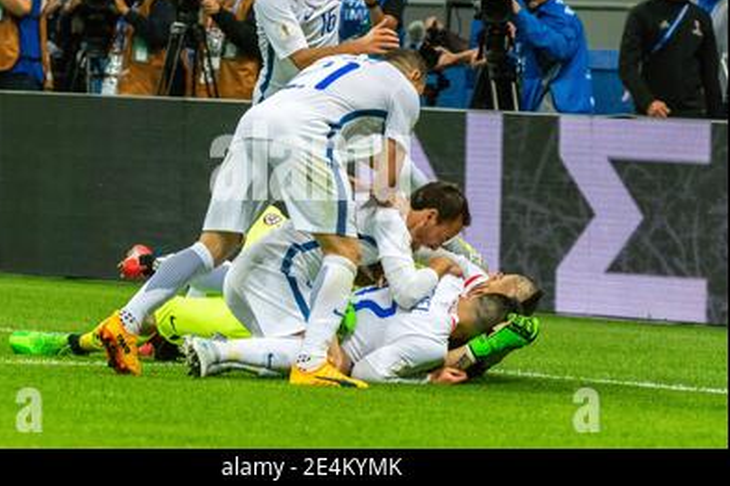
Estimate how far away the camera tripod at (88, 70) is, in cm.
1832.8
